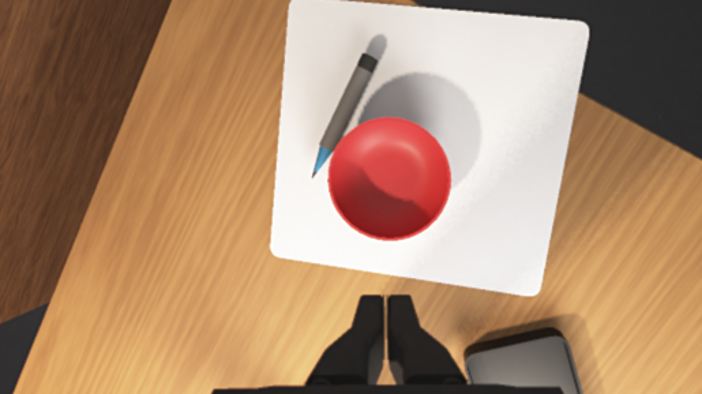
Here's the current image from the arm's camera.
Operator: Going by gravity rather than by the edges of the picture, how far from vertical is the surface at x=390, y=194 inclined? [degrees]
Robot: 90 deg
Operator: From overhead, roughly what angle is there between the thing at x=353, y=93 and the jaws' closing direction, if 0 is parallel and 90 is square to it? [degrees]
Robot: 62 deg
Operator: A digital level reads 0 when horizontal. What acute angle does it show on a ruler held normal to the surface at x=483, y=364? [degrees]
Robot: 90 deg
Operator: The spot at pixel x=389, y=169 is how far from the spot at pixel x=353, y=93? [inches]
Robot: 3.3 inches
